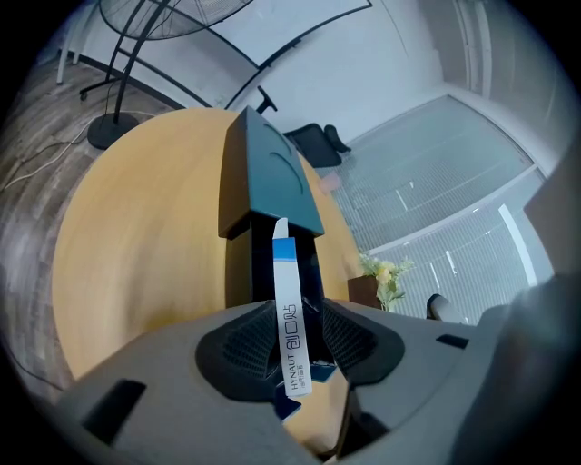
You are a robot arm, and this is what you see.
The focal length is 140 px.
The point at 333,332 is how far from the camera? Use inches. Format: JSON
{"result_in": 3.1}
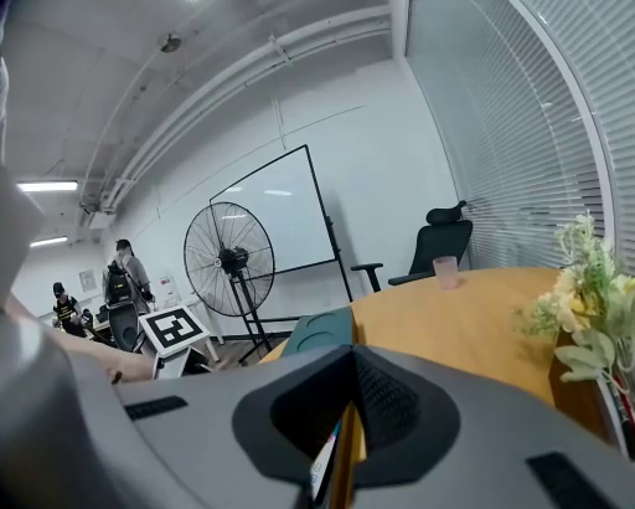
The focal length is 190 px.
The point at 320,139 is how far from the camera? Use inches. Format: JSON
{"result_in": 63.6}
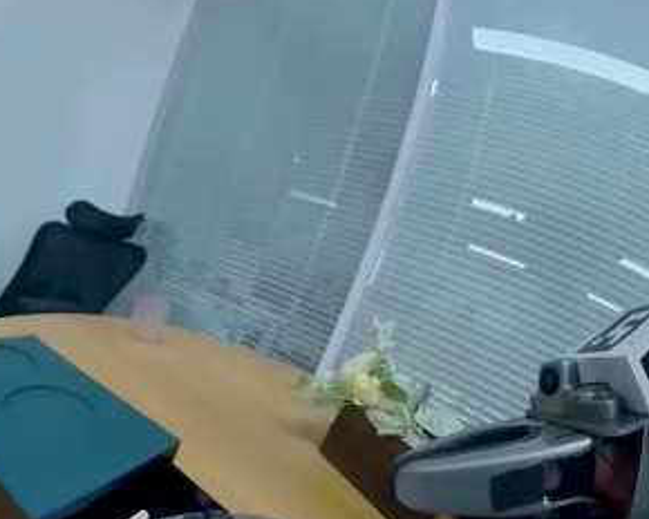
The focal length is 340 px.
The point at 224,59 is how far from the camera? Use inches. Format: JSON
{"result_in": 51.0}
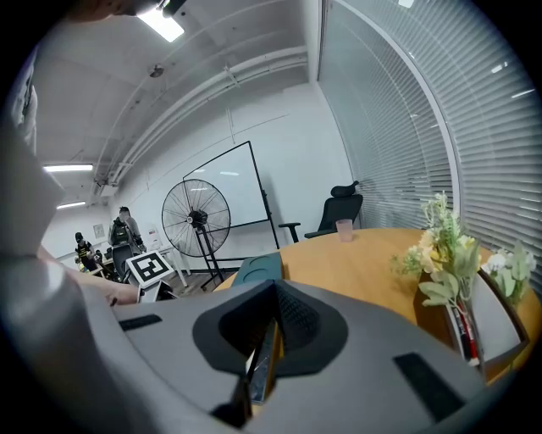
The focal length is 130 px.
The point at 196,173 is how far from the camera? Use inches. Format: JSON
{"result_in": 59.1}
